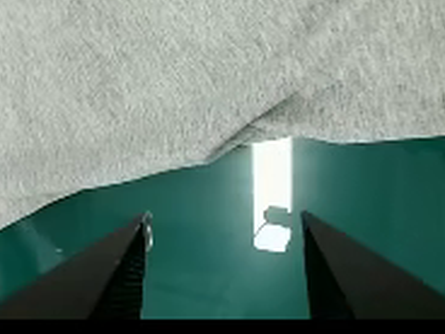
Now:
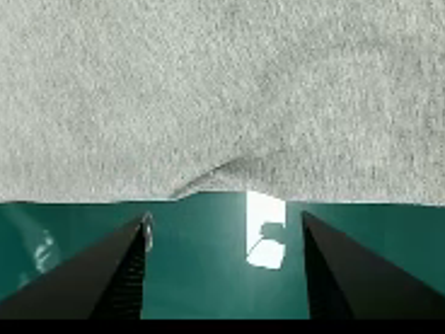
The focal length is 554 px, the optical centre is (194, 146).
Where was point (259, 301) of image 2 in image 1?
[266, 285]
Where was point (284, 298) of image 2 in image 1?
[291, 282]
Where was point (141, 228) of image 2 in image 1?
on the gripper
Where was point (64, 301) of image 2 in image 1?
on the gripper
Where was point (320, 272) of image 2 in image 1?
on the gripper
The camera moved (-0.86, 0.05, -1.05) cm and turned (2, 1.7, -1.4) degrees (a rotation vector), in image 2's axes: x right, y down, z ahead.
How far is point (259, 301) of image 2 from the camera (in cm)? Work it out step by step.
Same point in image 1: (266, 285)
Lens distortion: small
Without the rotation = (266, 285) rotated by (-2, -1.7, 1.4) degrees = (246, 307)
Disparity in x = 246 - 259 = -13 px
Pixels from centre = 246 - 194 = 52 px
Depth = (focal length · move right - pixels from centre · move ahead) / disparity = (554 · (-0.86) - 52 · (-1.05)) / (-13) = (-476.44 - (-54.6)) / (-13) = -421.84 / (-13) = 32.4 cm
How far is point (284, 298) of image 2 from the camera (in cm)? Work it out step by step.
Same point in image 1: (291, 282)
Lens distortion: small
Without the rotation = (291, 282) rotated by (-2, -1.7, 1.4) degrees = (271, 304)
Disparity in x = 271 - 284 = -13 px
Pixels from centre = 271 - 194 = 77 px
Depth = (focal length · move right - pixels from centre · move ahead) / disparity = (554 · (-0.86) - 77 · (-1.05)) / (-13) = (-476.44 - (-80.85)) / (-13) = -395.59 / (-13) = 30.4 cm
